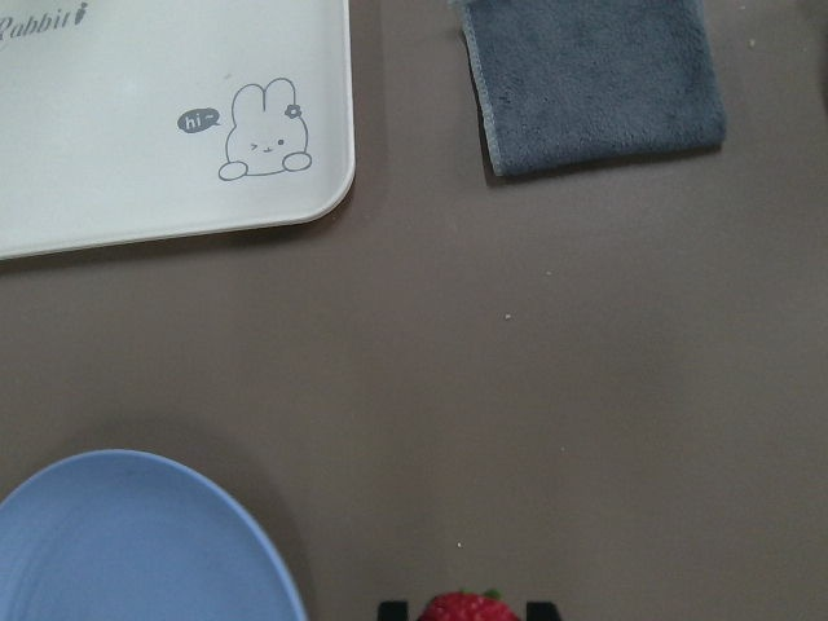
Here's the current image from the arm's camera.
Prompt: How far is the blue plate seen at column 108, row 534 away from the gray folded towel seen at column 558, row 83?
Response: Approx. 35.8 cm

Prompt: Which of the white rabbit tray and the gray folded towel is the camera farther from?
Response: The white rabbit tray

